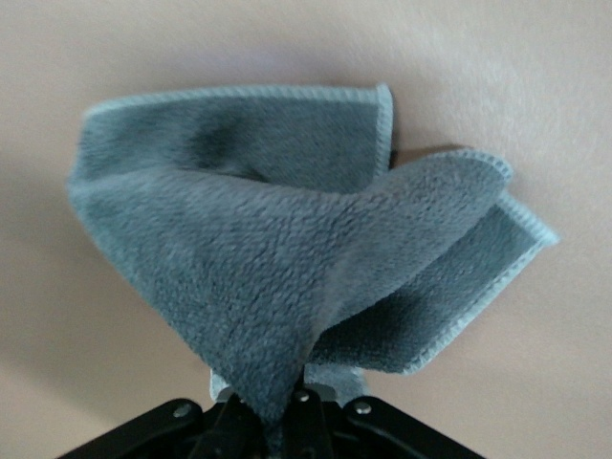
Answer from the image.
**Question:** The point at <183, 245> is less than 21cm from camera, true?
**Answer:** Yes

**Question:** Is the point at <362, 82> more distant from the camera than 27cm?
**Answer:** No

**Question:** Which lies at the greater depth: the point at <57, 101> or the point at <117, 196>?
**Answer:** The point at <57, 101>

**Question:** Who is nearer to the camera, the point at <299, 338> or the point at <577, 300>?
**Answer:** The point at <299, 338>

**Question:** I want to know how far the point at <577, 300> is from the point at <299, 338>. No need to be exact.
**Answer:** ~12cm

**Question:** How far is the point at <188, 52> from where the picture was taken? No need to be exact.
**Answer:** ~14cm

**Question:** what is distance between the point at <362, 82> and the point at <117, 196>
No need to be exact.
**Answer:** ~10cm

